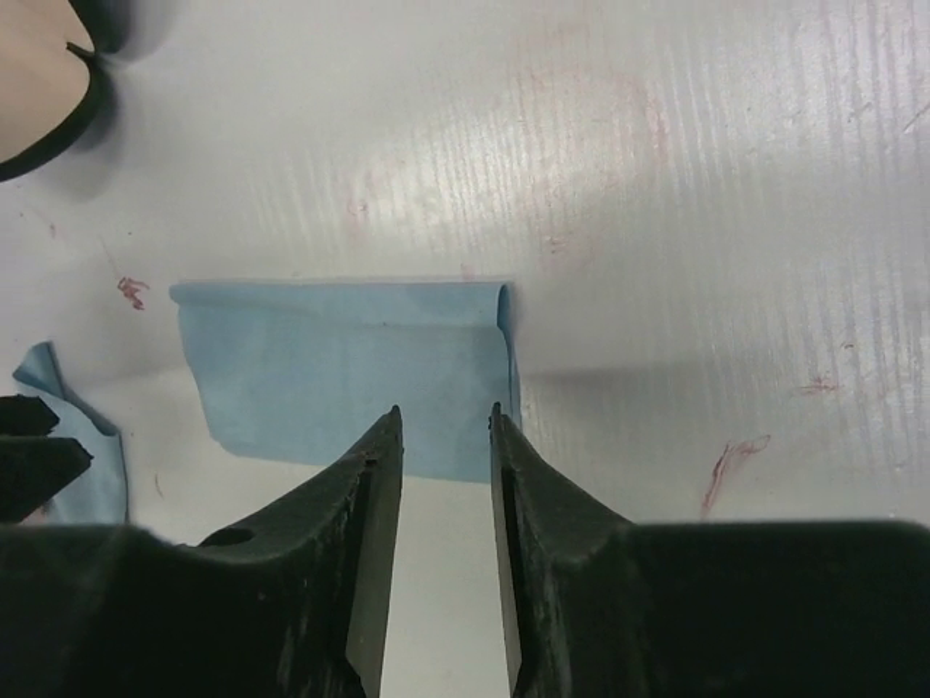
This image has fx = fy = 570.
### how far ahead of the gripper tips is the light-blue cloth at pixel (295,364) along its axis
approx. 5.0 cm

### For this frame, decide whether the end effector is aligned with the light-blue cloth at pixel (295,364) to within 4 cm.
no

